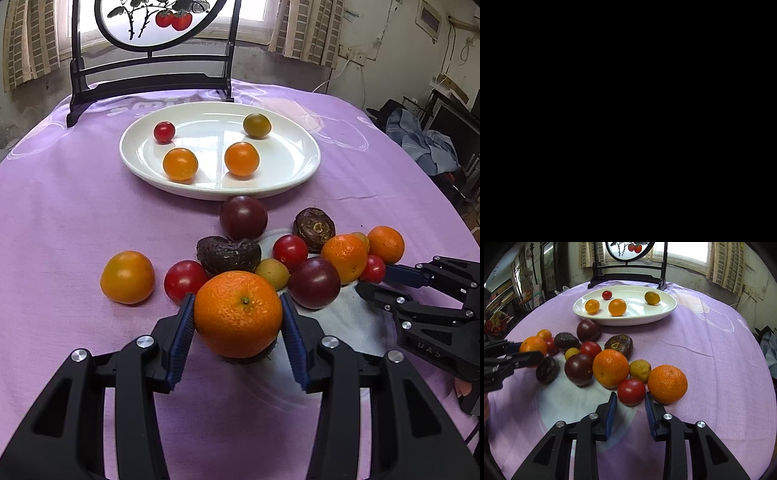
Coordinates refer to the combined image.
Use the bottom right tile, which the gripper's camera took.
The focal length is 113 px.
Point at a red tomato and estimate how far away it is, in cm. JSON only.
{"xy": [631, 391], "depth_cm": 10.9}
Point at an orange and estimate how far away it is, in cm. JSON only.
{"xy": [667, 384], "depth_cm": 10.3}
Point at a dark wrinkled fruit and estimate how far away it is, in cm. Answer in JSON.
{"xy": [547, 369], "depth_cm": 12.6}
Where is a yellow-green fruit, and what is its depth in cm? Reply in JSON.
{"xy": [640, 370], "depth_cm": 12.6}
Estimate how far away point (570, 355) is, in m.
0.141
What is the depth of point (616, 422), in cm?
11.1
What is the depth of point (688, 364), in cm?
15.7
